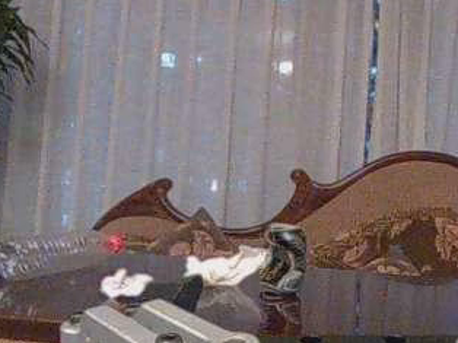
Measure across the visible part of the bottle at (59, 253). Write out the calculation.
Physical size ≈ 5.6 cm
Opposite edges: (56, 235), (62, 271)
Apparent size = sqrt((62 - 56)^2 + (271 - 235)^2) = 36 px
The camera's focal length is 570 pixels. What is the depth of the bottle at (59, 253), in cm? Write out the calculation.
Depth = focal length * physical size / apparent size = 570 * 5.6 / 36 = 88.7 cm
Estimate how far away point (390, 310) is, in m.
0.81
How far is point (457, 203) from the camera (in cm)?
229.0
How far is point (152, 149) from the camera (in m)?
3.02
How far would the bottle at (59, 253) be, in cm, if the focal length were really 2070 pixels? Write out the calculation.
Depth = focal length * physical size / apparent size = 2070 * 5.6 / 36 = 322.0 cm
